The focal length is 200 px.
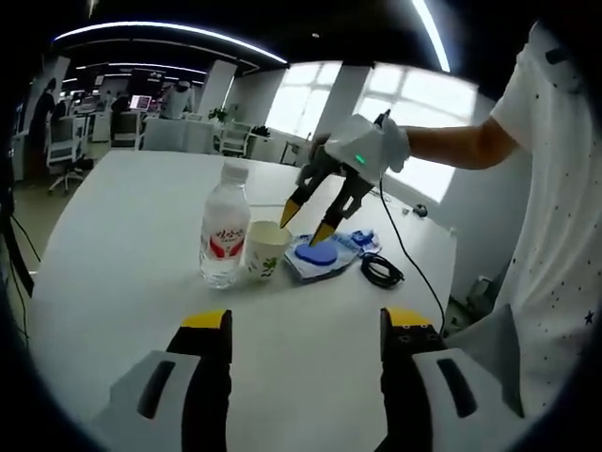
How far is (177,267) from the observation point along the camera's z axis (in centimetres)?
25.5

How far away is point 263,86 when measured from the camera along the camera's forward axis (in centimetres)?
435.5

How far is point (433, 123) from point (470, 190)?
98.5 cm

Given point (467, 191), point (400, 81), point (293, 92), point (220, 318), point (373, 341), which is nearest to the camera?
point (220, 318)

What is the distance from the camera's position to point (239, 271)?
307 mm

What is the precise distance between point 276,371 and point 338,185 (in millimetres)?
1251

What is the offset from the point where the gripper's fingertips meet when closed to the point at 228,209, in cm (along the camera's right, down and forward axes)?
(-8.5, -6.7, 8.5)

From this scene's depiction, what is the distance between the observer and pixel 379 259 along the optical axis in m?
0.482

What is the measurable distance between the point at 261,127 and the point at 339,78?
1.713m

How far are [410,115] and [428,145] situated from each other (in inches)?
103.76

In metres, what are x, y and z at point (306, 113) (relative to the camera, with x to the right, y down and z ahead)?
(-0.008, -2.185, 3.495)

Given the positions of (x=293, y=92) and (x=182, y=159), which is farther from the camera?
(x=293, y=92)

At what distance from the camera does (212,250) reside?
0.727ft

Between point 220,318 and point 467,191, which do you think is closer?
point 220,318

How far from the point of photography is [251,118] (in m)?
4.732

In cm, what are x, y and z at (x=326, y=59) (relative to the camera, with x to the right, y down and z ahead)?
(40.4, -326.6, 292.9)

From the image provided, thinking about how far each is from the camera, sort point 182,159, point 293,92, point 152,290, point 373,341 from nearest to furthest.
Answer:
point 152,290 → point 373,341 → point 182,159 → point 293,92

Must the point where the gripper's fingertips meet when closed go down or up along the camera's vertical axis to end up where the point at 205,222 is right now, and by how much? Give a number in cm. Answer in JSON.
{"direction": "up", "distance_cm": 5.2}

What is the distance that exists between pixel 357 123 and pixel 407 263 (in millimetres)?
518

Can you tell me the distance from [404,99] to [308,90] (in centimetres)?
206.0

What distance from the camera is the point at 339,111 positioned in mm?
2897

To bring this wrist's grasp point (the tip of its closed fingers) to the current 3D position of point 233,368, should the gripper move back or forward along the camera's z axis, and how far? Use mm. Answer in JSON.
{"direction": "forward", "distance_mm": 39}

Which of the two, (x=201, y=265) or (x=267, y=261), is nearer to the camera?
(x=201, y=265)

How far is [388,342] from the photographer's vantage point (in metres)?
0.078

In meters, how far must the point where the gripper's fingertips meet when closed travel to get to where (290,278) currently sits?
0.221

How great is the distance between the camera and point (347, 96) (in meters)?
2.738

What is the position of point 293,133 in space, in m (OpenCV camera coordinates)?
(-0.279, -1.862, 3.771)
